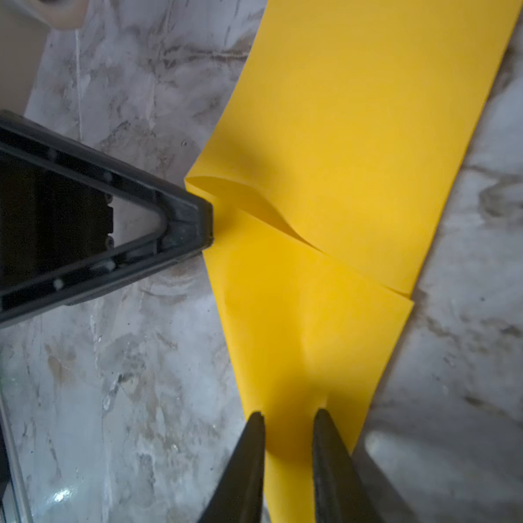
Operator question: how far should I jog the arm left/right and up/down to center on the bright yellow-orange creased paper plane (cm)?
For the TCP to aim directly at the bright yellow-orange creased paper plane, the required in-plane correction is 1.4 cm to the right and 6.8 cm up.
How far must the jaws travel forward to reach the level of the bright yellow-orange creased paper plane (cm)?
The axial distance from the jaws to the bright yellow-orange creased paper plane is 4.2 cm.
